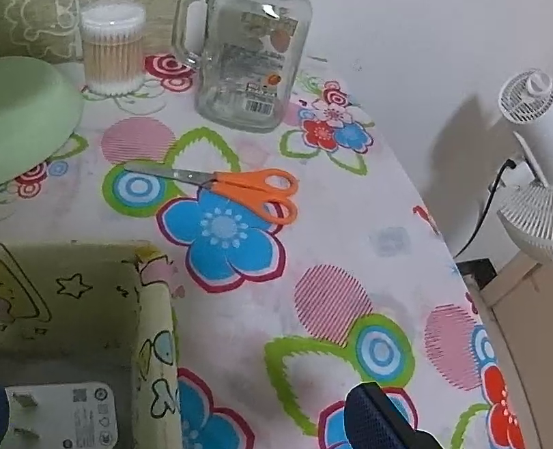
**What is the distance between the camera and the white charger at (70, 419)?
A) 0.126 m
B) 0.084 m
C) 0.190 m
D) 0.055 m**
A

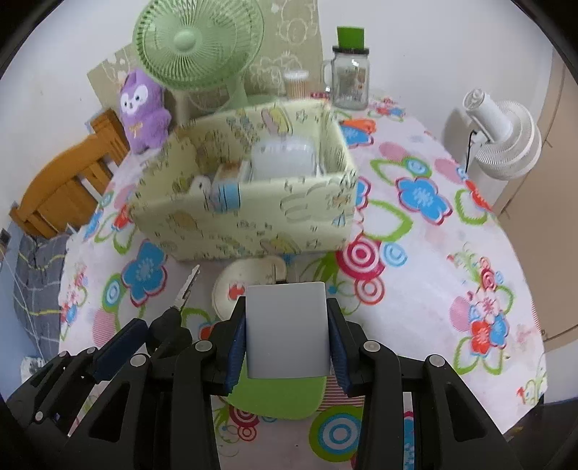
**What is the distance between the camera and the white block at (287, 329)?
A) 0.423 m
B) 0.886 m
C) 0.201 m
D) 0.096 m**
D

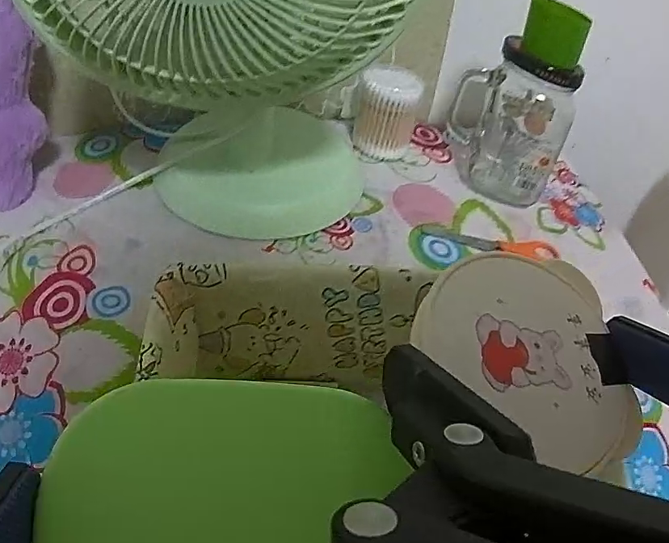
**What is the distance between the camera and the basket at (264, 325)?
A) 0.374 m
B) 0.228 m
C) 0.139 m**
B

